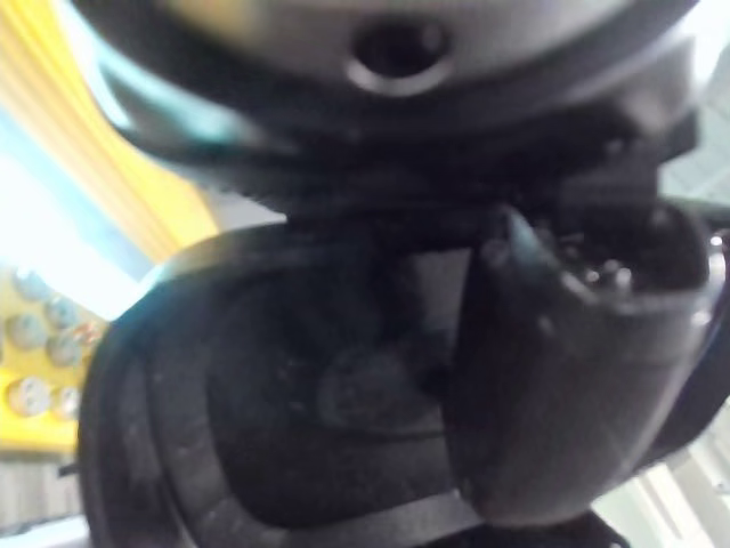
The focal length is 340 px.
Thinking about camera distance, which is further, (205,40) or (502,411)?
(502,411)

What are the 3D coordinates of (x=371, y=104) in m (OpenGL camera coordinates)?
(-0.001, 0.025, -0.046)

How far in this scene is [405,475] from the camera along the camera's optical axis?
99 mm

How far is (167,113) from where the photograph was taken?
4.7 centimetres

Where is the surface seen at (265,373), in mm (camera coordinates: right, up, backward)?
(-27, -19, -81)

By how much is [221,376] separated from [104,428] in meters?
0.022

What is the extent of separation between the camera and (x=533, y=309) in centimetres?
4.9

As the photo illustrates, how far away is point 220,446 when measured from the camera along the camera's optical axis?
3.14 inches

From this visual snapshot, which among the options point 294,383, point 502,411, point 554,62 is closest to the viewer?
point 554,62

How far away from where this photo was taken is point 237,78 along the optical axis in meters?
0.044

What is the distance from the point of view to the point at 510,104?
4.4cm

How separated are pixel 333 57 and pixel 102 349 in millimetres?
63

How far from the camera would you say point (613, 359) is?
0.047 meters

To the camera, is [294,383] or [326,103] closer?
[326,103]

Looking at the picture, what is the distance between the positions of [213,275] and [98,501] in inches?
1.79

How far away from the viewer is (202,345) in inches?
2.85

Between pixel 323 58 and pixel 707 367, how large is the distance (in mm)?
140

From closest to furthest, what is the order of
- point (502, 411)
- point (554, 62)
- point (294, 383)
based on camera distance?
point (554, 62)
point (502, 411)
point (294, 383)

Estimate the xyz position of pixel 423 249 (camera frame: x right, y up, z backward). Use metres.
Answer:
(0.008, 0.008, -0.062)

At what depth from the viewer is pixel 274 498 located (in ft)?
0.290

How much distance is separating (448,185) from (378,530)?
0.096 meters

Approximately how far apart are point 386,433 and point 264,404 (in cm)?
3.5
